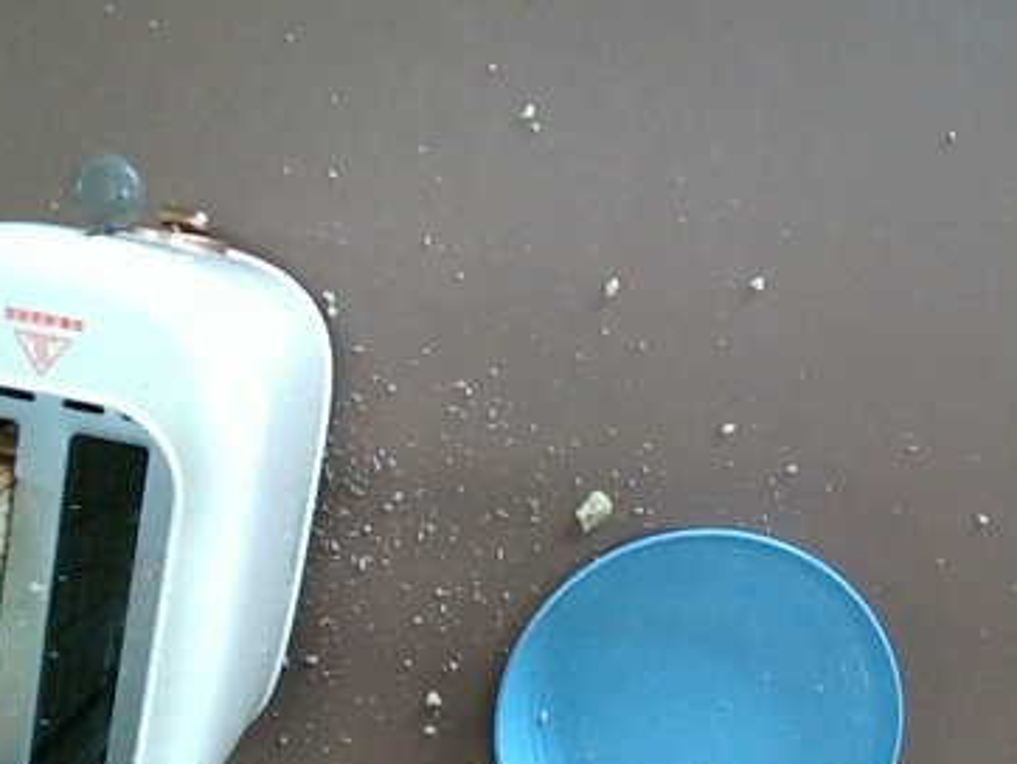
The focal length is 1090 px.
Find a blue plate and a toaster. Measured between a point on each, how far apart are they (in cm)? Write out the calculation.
Blue plate: at (700, 703), depth: about 53.9 cm
Toaster: at (150, 363), depth: about 33.8 cm
Gap across the image: about 24.3 cm
Depth gap = 53.9 - 33.8 = 20.1 cm
Straight-line distance = sqrt(gap across the image^2 + depth gap^2) = sqrt(24.3^2 + 20.1^2) = 31.5 cm
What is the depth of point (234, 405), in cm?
34.9
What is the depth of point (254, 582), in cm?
39.8
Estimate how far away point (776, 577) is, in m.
0.518
